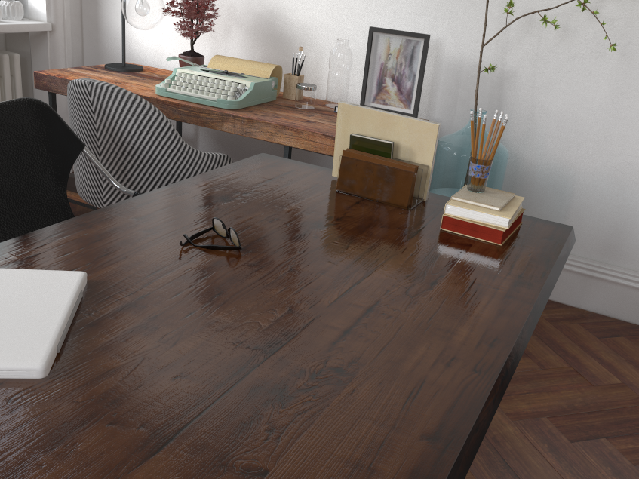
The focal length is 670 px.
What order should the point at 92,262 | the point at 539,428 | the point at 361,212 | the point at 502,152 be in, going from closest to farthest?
1. the point at 92,262
2. the point at 361,212
3. the point at 539,428
4. the point at 502,152

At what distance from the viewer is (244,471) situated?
82cm

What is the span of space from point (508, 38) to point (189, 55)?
1.55 m

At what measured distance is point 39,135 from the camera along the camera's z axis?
2.12 metres

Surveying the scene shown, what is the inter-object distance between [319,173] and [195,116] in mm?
1006

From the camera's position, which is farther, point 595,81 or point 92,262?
point 595,81

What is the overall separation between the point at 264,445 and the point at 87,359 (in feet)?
1.07

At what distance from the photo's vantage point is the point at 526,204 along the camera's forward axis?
312cm

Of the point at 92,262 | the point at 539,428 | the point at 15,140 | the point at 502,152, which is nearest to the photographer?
the point at 92,262

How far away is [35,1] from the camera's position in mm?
3794

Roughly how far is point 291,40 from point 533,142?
4.30ft

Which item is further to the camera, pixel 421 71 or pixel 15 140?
pixel 421 71

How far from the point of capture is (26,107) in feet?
6.87

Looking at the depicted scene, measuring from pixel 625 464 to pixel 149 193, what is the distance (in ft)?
5.43

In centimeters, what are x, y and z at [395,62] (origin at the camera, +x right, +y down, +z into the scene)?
(34, -79, 301)

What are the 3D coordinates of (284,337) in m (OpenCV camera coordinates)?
(-0.06, 0.17, 1.13)

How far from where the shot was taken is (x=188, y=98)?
2.89 m

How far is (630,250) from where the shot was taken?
2.96 meters

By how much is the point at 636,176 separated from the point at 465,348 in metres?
2.09

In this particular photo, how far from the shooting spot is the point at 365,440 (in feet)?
2.96

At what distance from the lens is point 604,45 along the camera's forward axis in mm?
2777

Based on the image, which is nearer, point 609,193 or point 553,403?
point 553,403

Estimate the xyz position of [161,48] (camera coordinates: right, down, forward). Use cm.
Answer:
(-90, -109, 381)
